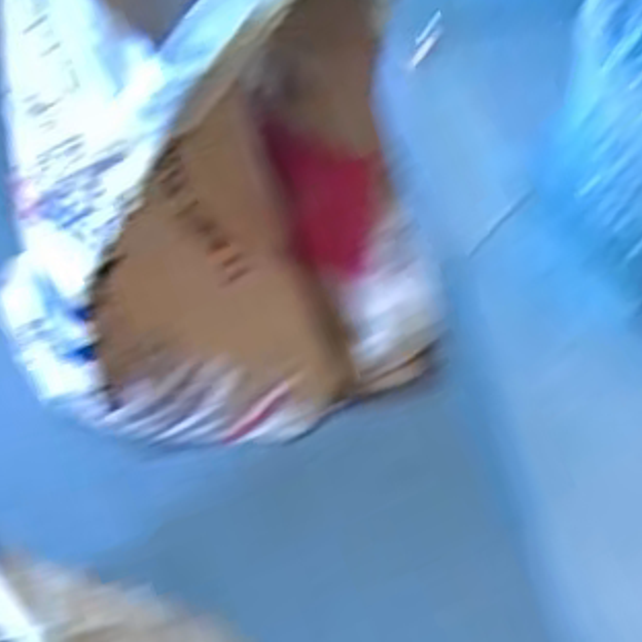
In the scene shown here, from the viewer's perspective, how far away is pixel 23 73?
1.080 m

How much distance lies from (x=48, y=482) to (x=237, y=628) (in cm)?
27.6

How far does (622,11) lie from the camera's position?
0.491 metres

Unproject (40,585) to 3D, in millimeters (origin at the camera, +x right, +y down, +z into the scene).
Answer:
(-247, 233, 1018)

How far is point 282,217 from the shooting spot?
1471mm

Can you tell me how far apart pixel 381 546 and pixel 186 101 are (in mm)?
604

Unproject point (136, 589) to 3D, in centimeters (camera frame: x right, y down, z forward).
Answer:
(-18.6, 27.2, 117.8)

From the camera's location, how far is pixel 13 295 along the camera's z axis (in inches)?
54.69

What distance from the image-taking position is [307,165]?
55.30 inches

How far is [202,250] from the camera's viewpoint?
4.291 ft

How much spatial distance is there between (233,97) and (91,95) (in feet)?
0.863

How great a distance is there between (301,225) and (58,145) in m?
0.491

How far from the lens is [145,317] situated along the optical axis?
1266mm

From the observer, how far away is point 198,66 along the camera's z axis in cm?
96.0

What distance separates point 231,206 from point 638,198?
98.7 cm

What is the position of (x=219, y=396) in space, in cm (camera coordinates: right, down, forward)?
(-11.5, 8.5, 133.4)

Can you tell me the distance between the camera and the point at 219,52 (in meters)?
1.002

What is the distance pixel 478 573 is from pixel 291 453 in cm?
25.8
